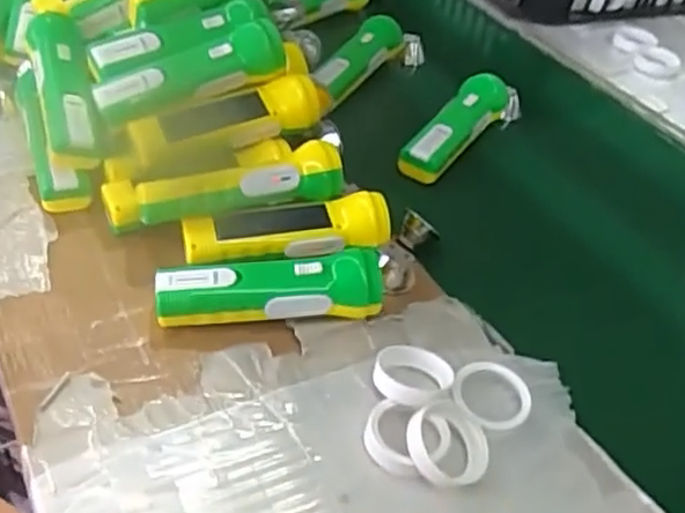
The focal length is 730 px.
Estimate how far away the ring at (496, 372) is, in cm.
48.6
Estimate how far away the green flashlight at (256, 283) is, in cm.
54.0
